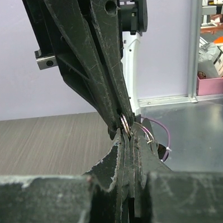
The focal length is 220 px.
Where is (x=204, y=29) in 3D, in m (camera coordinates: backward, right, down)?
(-1.530, 0.678, -0.595)

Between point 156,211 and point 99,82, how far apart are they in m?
0.119

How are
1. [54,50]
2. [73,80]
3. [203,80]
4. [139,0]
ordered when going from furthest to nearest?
[203,80] > [139,0] > [73,80] > [54,50]

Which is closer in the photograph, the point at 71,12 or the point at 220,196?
the point at 220,196

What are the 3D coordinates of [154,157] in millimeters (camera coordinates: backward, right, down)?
(-98, 20, 21)

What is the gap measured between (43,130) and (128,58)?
44.3cm

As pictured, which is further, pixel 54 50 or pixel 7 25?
pixel 7 25

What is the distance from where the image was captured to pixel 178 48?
750 mm

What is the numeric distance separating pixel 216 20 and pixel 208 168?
4.493ft

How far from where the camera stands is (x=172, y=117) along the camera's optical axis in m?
0.741

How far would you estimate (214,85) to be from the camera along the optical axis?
79.3cm

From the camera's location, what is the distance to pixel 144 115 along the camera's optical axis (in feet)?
2.541

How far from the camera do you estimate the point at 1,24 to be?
2.400 feet

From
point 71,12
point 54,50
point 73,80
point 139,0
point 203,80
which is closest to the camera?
point 71,12

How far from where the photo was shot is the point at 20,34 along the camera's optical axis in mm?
745

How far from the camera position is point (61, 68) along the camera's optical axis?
186 mm

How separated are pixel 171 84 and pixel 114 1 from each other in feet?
2.366

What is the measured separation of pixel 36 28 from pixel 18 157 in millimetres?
597

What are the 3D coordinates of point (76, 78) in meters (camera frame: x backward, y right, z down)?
(-0.182, -0.028, -0.027)

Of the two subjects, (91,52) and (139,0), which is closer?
(91,52)

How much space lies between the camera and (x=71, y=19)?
0.458 feet

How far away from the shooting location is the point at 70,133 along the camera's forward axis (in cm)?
74.8

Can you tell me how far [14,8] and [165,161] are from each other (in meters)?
0.643
